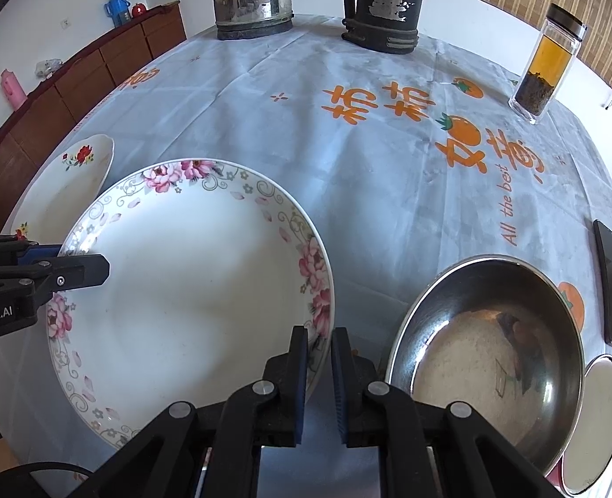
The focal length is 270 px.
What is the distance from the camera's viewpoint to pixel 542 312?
106mm

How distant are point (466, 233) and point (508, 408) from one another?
5.32 inches

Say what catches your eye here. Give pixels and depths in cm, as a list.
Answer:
- tabletop (304, 146): 23.0 cm

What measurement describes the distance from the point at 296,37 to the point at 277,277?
465mm

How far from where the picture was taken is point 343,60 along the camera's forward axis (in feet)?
1.072

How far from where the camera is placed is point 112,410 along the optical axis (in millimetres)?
111

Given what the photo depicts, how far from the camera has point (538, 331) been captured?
0.350ft

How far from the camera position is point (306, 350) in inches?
4.08

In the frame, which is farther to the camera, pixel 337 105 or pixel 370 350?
pixel 337 105

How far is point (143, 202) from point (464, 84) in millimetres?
456

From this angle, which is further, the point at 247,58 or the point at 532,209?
the point at 247,58

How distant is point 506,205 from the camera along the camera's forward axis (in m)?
0.202

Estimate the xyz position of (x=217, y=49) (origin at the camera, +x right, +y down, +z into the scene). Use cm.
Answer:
(-16.5, -36.6, 37.7)

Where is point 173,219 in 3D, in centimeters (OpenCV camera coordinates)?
(-9.2, -2.1, 17.1)

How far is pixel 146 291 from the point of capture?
0.159 m

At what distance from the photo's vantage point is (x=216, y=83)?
30.3cm

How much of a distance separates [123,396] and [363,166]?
24.7cm

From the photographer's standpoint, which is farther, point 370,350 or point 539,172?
point 539,172
